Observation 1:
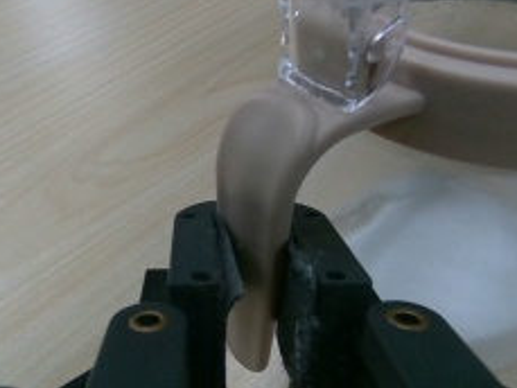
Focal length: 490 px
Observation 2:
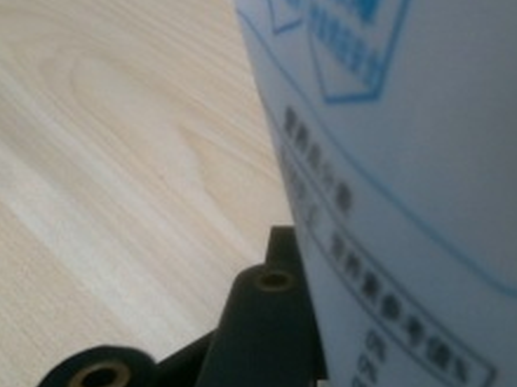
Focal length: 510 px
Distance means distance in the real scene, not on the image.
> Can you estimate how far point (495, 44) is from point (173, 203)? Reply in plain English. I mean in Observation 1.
12.0 centimeters
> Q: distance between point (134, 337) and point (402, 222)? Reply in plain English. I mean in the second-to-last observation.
~14.0 centimeters
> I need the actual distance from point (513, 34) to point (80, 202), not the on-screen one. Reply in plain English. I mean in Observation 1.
Somewhere around 15.5 centimeters.
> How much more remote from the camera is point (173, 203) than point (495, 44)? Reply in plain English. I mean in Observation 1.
About 6.7 centimeters.
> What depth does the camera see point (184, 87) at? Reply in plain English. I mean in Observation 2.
Roughly 24.4 centimeters from the viewpoint.
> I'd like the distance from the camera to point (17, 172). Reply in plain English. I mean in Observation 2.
The depth is 20.1 centimeters.
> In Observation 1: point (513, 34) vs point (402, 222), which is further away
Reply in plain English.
It's point (402, 222).
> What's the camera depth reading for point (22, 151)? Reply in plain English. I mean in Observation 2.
Roughly 20.9 centimeters from the viewpoint.
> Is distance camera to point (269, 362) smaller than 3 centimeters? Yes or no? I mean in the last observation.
No
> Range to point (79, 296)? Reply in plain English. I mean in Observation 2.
Roughly 16.8 centimeters.
